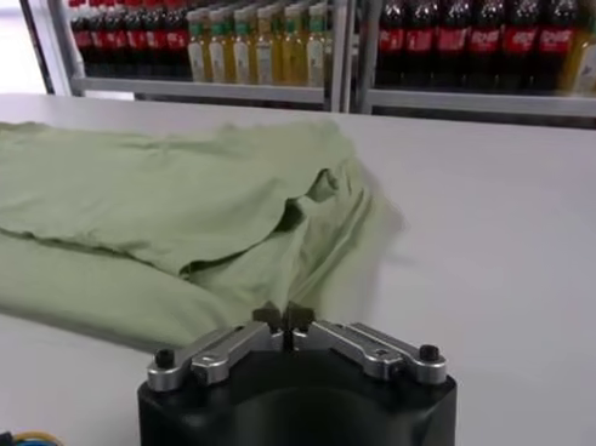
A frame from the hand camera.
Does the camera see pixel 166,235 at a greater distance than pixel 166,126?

No

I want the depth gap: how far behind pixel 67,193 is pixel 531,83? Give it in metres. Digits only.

0.564

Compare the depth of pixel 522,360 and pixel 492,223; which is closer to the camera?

pixel 522,360

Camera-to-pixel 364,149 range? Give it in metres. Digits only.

0.522

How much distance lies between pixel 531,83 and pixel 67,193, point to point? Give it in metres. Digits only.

1.013

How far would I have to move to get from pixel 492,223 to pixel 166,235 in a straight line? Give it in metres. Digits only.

0.287

